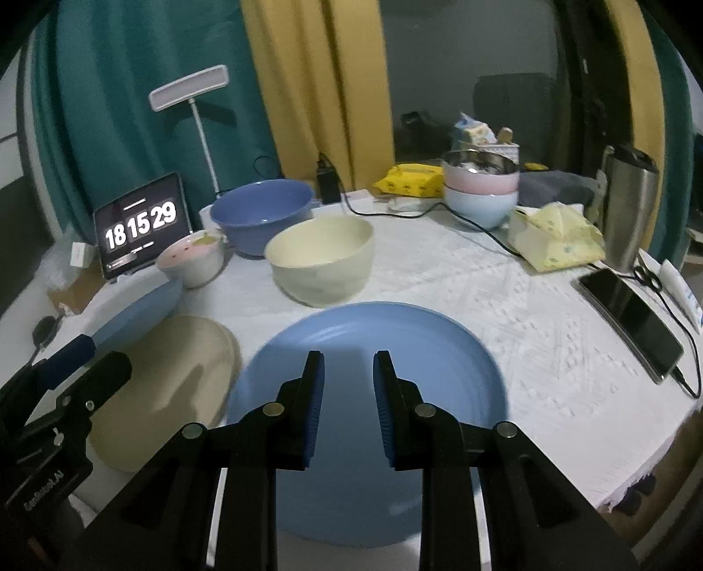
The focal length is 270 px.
Find the depth of the point at (564, 370).
Answer: approx. 0.163 m
Find the depth of the point at (407, 503).
Answer: approx. 0.122 m
Find the depth of the point at (511, 390).
Answer: approx. 0.168 m
Find the depth of the point at (235, 232).
Answer: approx. 0.341 m
Find the depth of the point at (530, 334).
Answer: approx. 0.204 m
Find the depth of the point at (281, 289).
Answer: approx. 0.333 m
Report the depth value at the point at (495, 258).
Answer: approx. 0.306 m
